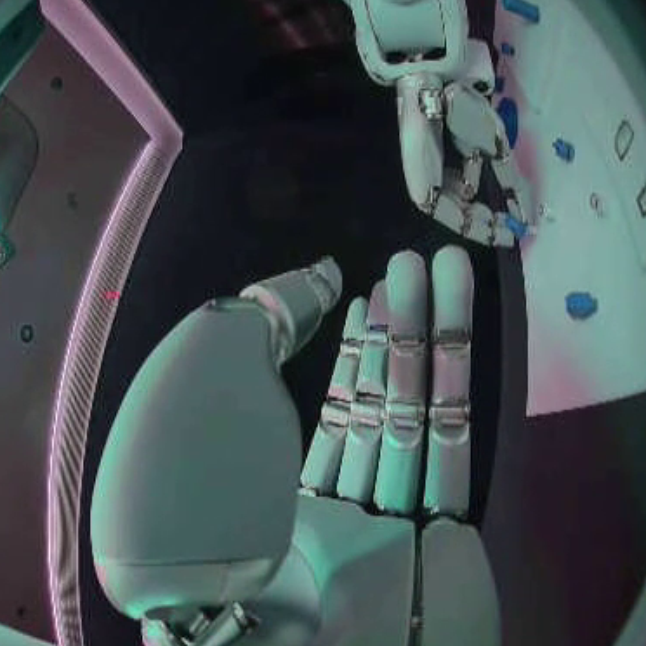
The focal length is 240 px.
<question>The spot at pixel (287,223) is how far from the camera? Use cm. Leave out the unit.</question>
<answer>90.2</answer>
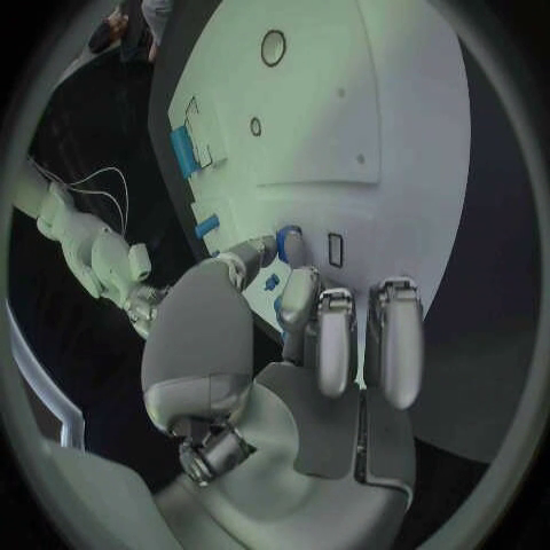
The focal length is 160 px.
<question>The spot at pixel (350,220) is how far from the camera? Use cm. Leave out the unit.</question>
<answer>9.7</answer>
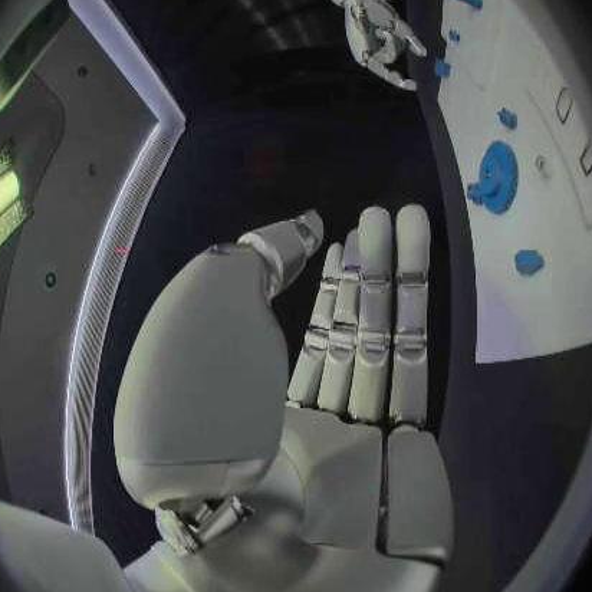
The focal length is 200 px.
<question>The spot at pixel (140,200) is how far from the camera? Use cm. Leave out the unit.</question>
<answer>111.3</answer>
